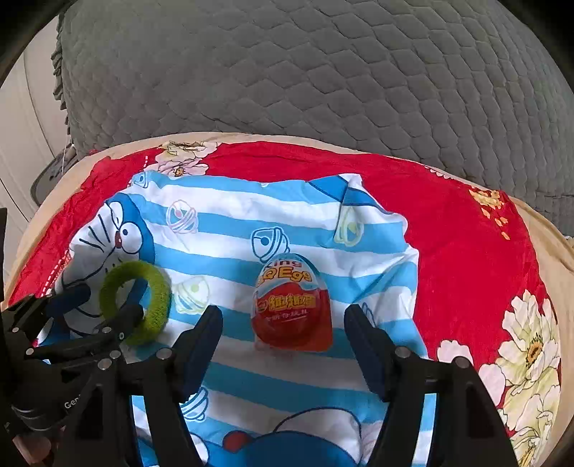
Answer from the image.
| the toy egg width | 1.9 inches |
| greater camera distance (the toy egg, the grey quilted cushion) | the grey quilted cushion |
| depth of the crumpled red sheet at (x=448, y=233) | 7.7 inches |
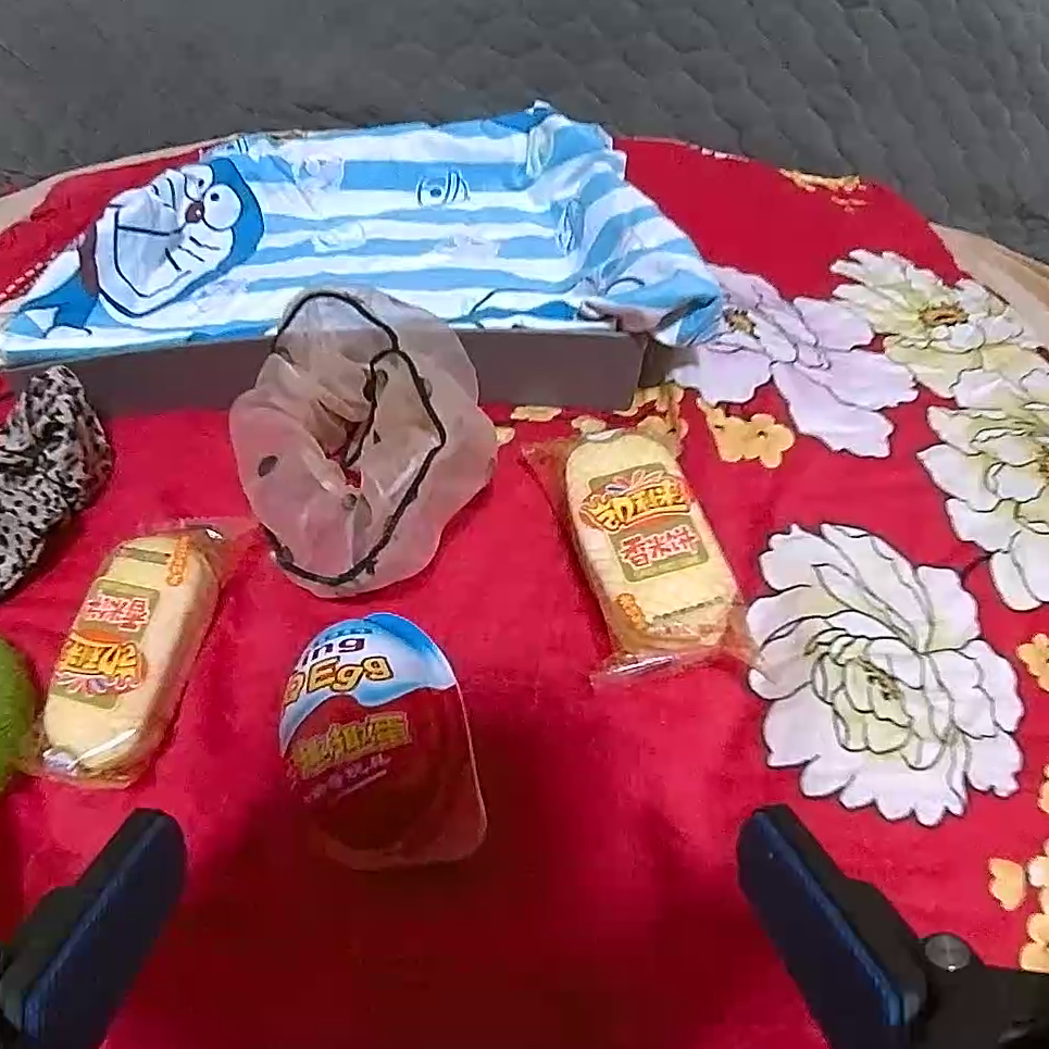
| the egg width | 1.8 inches |
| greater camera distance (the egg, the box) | the box |
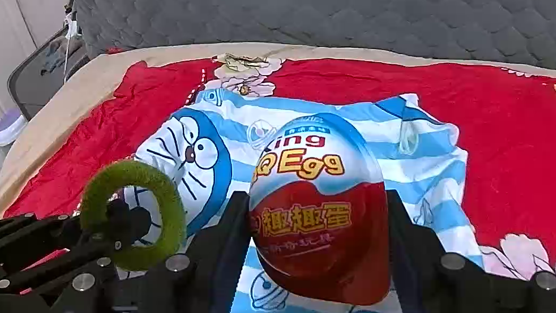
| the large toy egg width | 1.8 inches |
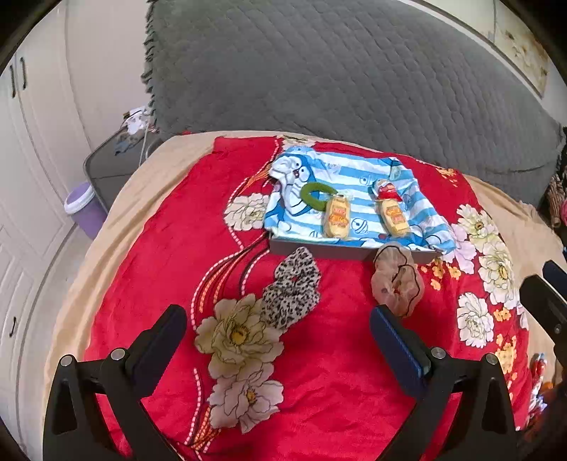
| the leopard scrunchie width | 4.0 inches |
